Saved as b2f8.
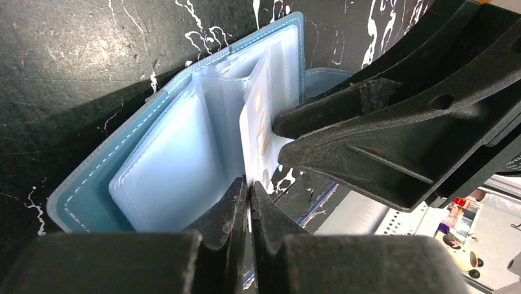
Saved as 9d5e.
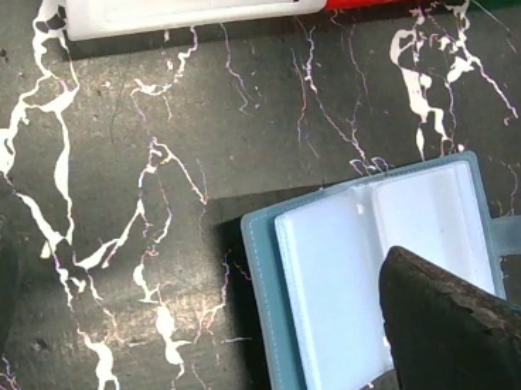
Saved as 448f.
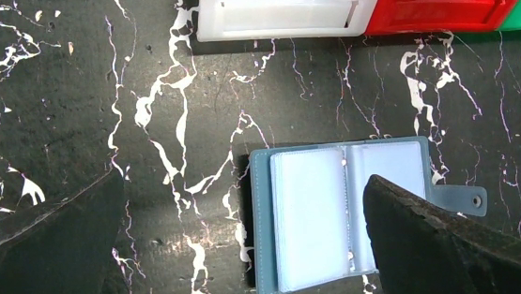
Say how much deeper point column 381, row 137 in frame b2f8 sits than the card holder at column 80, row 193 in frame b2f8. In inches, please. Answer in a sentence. The difference in camera distance, point column 381, row 137 in frame b2f8 minus the card holder at column 80, row 193 in frame b2f8, is 2.5 inches.
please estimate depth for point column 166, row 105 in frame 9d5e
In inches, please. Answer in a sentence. Along the camera's viewing axis, point column 166, row 105 in frame 9d5e is 11.6 inches out.
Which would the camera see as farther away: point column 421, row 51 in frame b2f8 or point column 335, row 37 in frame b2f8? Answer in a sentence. Between point column 421, row 51 in frame b2f8 and point column 335, row 37 in frame b2f8, the greater distance from the camera belongs to point column 335, row 37 in frame b2f8.
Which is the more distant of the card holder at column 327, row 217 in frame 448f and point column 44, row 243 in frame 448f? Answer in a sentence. Of the two, the card holder at column 327, row 217 in frame 448f and point column 44, row 243 in frame 448f, the farther is the card holder at column 327, row 217 in frame 448f.
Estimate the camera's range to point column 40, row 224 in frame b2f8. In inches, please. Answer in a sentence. The range from the camera to point column 40, row 224 in frame b2f8 is 3.9 inches.
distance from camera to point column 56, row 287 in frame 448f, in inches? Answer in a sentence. Looking through the camera, point column 56, row 287 in frame 448f is about 3.9 inches away.
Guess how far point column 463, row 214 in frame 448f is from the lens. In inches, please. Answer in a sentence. Point column 463, row 214 in frame 448f is at a depth of 13.4 inches.
